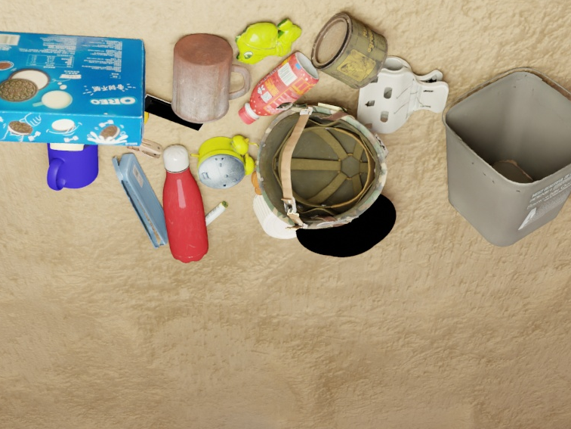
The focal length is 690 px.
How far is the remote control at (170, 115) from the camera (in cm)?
111.3
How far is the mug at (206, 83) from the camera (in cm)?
104.0
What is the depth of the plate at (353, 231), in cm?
125.0
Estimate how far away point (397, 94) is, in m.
1.077
